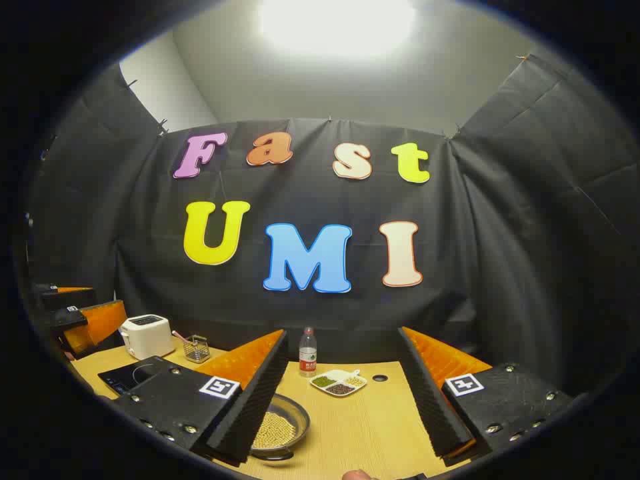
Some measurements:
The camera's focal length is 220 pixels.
Operator: I'd like the distance from the camera to the point at column 261, row 190. In centimeters, please. Answer in a sentence.
Robot: It's about 94.1 centimetres away.
Operator: Could you check if the point at column 298, row 334 is closer to the camera than 40 centimetres?
Robot: No.
Operator: Estimate the depth separation of the point at column 418, row 167 relative to the point at column 372, row 285. In centimeters, please. Tell me briefly.
Robot: Close to 12.2 centimetres.
Operator: In this picture, how far from the camera is the point at column 257, row 135? In centimeters, please. Tell me briefly.
Robot: Estimated at 103.4 centimetres.
Operator: I want to know how far the point at column 372, row 285 is from the point at column 196, row 234. In centimeters, please. Answer in a sentence.
Robot: I'd say 81.9 centimetres.
Operator: What depth would a depth sensor at the camera report for the point at column 435, row 253? In centimeters, please. Answer in a sentence.
Robot: The depth is 80.6 centimetres.
Operator: Using depth, how far is the point at column 418, row 167 from the point at column 261, row 190? In centimeters, please. Tell me briefly.
Robot: Approximately 77.4 centimetres.
Operator: Depth to the point at column 196, row 234, please. In centimeters, please. Answer in a sentence.
Robot: I'd estimate 87.4 centimetres.
